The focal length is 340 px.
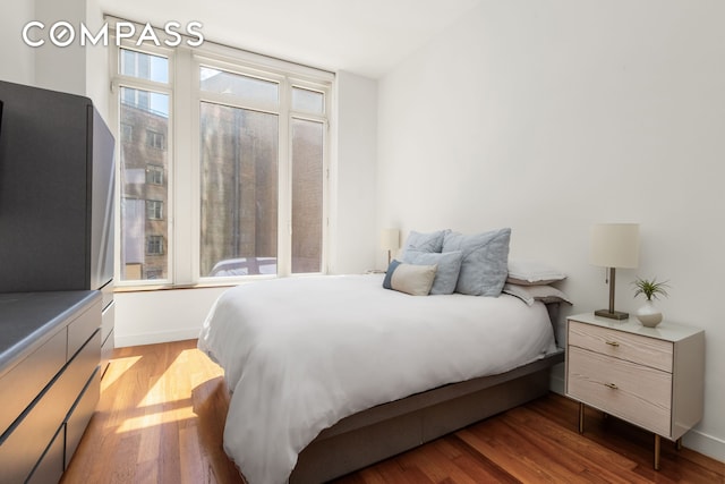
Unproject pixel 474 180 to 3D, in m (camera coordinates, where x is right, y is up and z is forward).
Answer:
(1.00, 0.55, 3.07)

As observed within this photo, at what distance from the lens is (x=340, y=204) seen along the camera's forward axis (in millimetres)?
4250

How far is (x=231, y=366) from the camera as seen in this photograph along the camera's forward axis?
1587mm

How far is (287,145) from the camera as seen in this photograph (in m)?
4.16

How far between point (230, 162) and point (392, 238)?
2007 millimetres

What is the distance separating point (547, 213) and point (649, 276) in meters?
0.73

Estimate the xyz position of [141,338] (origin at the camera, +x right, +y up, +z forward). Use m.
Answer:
(-2.11, -0.92, 3.28)

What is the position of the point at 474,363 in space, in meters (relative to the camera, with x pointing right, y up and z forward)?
(0.57, -0.62, 1.75)

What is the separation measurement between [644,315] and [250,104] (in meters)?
4.01

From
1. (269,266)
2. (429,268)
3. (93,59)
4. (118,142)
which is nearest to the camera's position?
(429,268)

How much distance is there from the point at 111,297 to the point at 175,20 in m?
2.65

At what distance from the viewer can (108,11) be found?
3.15 meters

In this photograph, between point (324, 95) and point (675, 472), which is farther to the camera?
point (324, 95)

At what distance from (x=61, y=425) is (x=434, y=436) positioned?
164 centimetres

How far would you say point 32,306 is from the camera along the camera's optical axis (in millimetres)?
1339

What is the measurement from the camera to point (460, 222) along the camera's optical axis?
3.21 meters

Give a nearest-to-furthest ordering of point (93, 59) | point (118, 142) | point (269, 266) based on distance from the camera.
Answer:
point (93, 59)
point (118, 142)
point (269, 266)

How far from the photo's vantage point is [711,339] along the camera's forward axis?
1.73 m

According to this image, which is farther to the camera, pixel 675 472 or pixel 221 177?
pixel 221 177

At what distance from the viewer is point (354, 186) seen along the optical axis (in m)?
4.32

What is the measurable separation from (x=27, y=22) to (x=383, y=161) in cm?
327

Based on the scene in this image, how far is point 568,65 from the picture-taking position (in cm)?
237
